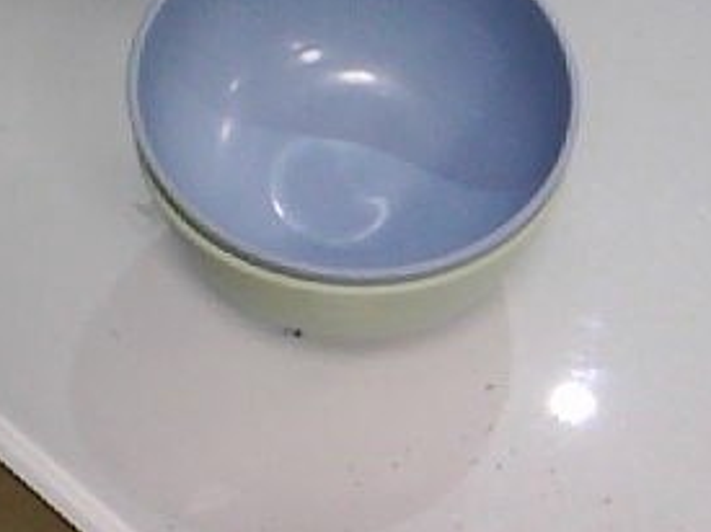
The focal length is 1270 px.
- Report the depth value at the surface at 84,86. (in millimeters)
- 489 mm.
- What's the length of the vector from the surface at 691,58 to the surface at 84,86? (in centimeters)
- 23.6 cm.
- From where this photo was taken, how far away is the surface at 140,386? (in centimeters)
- 40.6 cm.
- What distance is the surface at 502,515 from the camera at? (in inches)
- 15.0 in.
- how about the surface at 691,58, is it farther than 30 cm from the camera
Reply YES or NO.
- YES.
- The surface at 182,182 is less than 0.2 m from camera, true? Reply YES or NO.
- NO.
